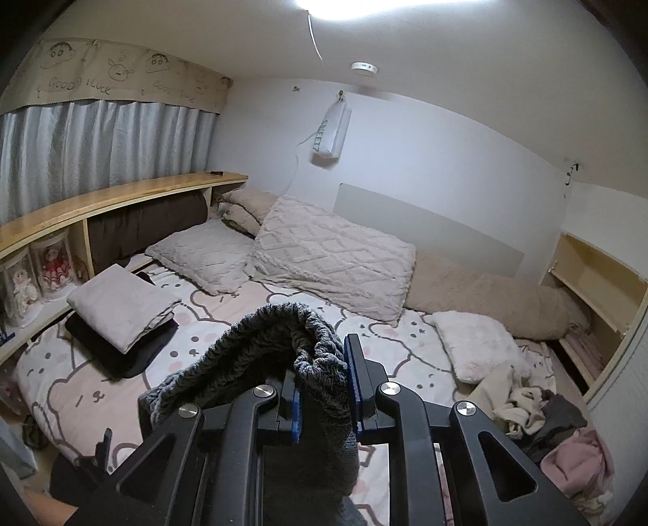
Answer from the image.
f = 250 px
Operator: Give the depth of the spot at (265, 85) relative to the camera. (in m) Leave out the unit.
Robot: 1.106
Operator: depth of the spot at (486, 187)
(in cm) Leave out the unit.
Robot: 106.7
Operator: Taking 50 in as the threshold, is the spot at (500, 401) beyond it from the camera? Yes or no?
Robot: No.
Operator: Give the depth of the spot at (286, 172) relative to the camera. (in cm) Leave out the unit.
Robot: 130.2
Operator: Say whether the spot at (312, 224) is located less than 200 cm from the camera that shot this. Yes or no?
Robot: Yes.
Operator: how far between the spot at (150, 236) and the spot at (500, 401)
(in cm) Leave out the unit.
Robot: 132.7
